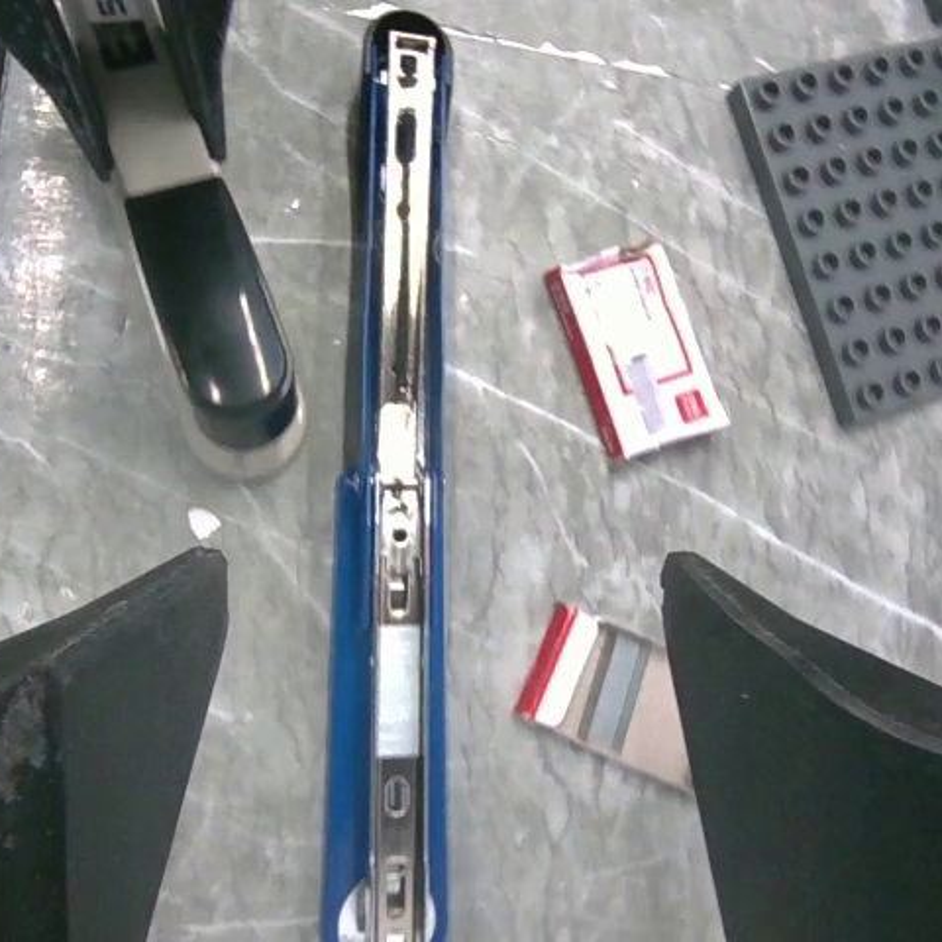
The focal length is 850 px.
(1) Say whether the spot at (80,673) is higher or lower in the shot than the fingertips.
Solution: lower
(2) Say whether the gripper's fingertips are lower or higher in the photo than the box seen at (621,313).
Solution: lower
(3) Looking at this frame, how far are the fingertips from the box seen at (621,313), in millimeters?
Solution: approximately 154 mm
